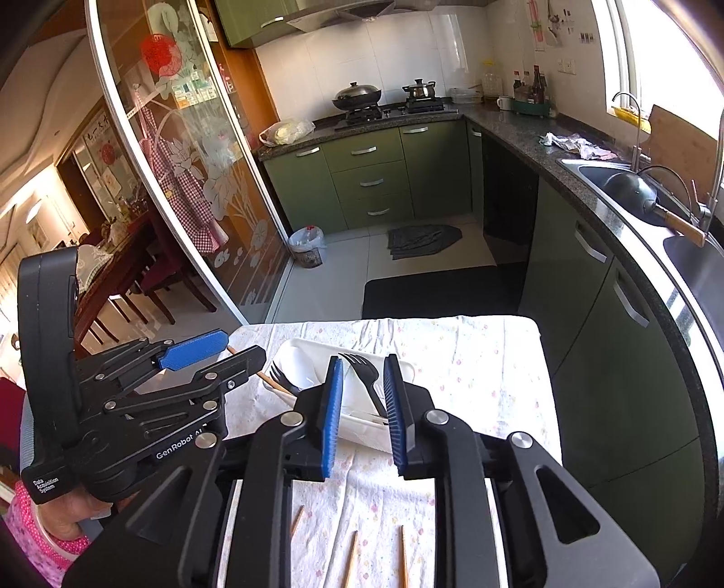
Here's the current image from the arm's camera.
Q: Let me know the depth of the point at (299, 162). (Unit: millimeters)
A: 1572 mm.
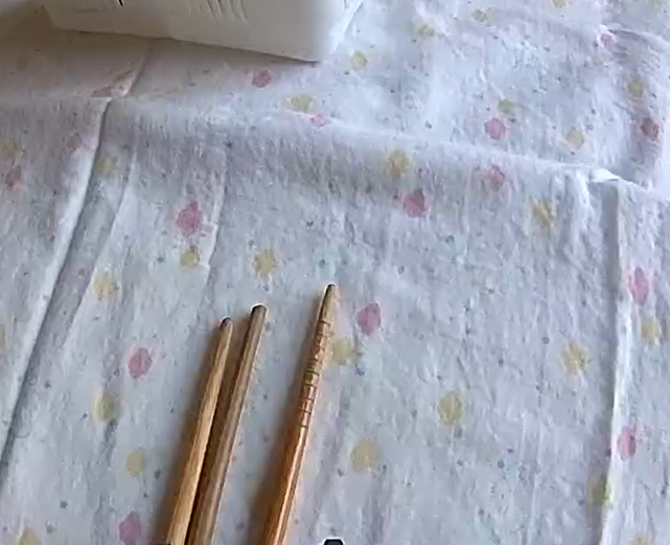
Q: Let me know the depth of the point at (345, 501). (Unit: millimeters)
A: 164 mm.
